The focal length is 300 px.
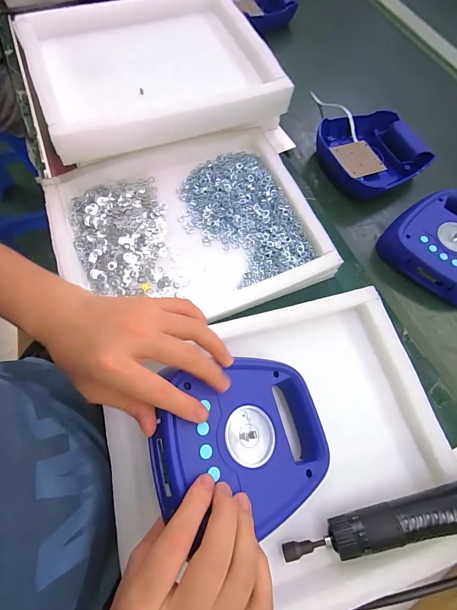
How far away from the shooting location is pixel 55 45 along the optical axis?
0.481 meters

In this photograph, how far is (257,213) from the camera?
44.9 cm

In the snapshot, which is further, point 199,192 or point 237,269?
point 199,192

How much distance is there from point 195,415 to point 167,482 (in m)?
0.057

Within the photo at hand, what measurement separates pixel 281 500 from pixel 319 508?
80mm

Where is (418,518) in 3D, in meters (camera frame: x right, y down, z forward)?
(0.181, 0.203, 0.283)

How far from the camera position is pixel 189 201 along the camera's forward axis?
1.494ft

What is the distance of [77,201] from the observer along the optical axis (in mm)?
437

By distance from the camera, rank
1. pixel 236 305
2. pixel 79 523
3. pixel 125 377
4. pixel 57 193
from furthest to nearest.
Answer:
1. pixel 57 193
2. pixel 236 305
3. pixel 79 523
4. pixel 125 377

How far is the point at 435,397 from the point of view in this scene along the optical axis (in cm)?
38.1

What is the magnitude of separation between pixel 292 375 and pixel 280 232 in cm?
21.6

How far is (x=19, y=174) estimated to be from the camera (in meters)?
1.305

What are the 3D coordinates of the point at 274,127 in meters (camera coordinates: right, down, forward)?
(0.084, -0.324, 0.540)

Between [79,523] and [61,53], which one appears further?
[61,53]

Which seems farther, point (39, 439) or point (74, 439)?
point (74, 439)

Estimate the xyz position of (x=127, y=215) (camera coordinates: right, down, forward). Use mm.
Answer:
(-151, -133, 438)

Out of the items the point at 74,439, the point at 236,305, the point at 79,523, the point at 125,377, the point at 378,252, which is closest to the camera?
the point at 125,377

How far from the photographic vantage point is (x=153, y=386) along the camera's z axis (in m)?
0.227

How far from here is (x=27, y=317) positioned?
254 millimetres

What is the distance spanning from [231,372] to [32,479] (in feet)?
0.621

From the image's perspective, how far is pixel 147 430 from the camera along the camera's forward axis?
0.246 meters

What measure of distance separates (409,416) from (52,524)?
378 mm

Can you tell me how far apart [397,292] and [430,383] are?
13.8cm
